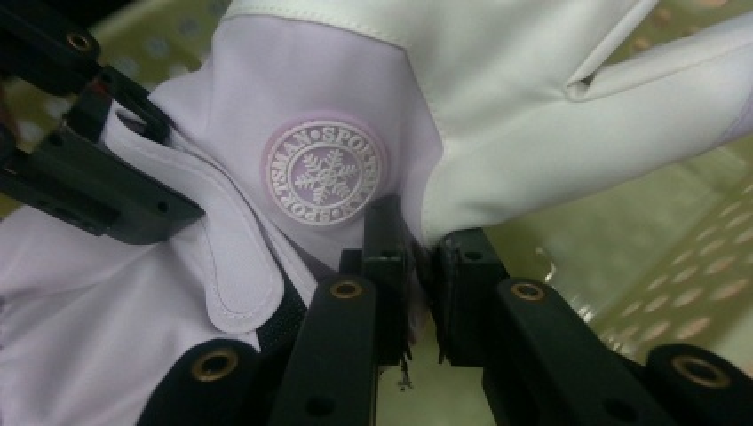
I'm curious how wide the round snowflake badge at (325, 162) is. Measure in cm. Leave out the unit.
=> 2.7
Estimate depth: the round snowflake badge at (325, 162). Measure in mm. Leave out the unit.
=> 88
